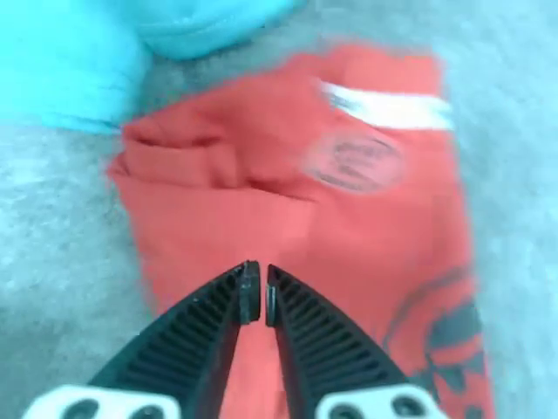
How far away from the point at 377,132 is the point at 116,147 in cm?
10.5

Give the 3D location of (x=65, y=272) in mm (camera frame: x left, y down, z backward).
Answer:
(92, 26, -164)

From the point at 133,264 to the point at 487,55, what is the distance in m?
0.17

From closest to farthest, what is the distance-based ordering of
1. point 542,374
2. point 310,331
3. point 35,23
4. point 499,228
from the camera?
1. point 310,331
2. point 35,23
3. point 499,228
4. point 542,374

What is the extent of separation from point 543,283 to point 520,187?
5.2cm

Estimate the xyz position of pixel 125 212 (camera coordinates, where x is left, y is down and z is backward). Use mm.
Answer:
(66, 1, -161)

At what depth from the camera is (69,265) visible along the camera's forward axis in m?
0.16

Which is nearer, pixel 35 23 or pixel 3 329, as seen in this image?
pixel 35 23

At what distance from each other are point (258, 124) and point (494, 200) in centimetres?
10.9

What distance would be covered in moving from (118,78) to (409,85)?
0.366ft

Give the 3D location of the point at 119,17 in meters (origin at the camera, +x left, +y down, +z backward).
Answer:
(0.057, -0.065, -0.134)

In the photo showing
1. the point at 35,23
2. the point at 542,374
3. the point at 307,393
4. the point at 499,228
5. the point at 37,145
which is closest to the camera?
the point at 307,393

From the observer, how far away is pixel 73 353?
0.17 meters

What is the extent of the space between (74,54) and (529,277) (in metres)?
0.21

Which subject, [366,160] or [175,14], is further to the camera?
[366,160]

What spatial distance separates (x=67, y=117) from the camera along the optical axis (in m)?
0.14

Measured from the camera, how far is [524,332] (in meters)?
0.19

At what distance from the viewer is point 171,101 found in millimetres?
152

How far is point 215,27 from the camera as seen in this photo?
0.458 feet

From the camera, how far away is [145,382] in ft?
0.26

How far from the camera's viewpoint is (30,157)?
15.1 centimetres

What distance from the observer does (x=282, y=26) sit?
151 millimetres

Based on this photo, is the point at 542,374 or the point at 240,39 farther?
the point at 542,374
